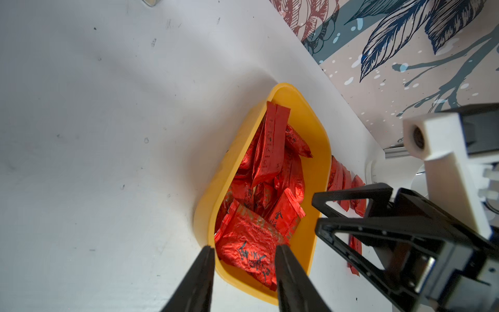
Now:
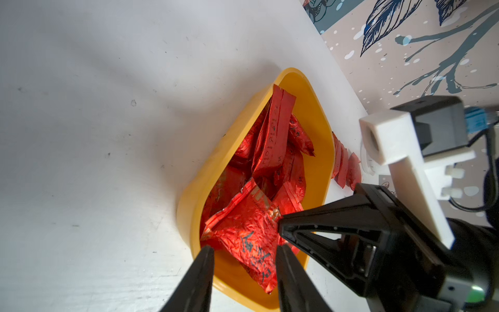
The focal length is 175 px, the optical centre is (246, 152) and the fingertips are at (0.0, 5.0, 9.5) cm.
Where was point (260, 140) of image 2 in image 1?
[259, 151]
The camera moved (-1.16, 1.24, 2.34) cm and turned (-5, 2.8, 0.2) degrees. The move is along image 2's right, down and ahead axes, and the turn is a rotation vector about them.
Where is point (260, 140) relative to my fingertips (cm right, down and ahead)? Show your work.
Match in image 1: (259, 151)
Lens distortion: small, but non-square pixels can throw off triangulation
Depth ≈ 20.0 cm
Right of the camera ≈ 1.6 cm
Down from the camera ≈ -1.2 cm
From the fingertips = (right, down, depth) - fingertips = (1.6, -1.2, 20.0) - (0.0, 5.0, 9.5) = (1.6, -6.2, 10.5) cm
Between the fingers? no
